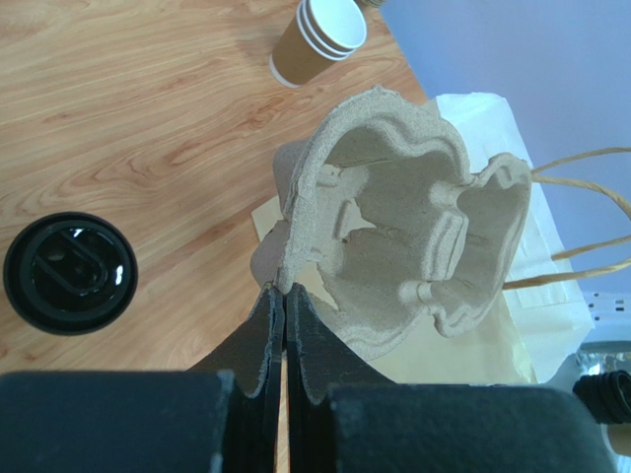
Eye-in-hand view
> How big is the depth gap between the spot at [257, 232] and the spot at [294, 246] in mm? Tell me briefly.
Around 375mm deeper.
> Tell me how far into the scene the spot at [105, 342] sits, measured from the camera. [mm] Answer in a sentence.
It's 377mm away.
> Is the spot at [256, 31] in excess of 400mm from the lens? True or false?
True.
